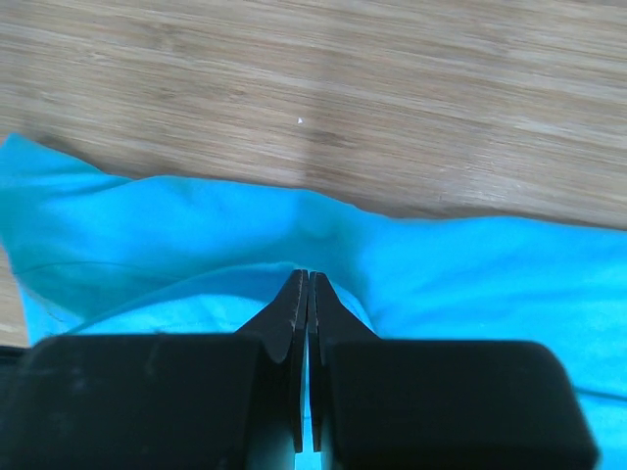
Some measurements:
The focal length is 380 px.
Point (594, 257) sits 17 cm from the camera.
Along the camera's viewing axis, point (92, 307) is 20 cm out.
From point (395, 335) to point (383, 176) it is 8 cm.
The camera is separated from point (461, 229) by 17 cm.
Point (190, 87) is at a depth of 18 cm.
The z-distance from the camera to point (395, 335) is 20 cm.
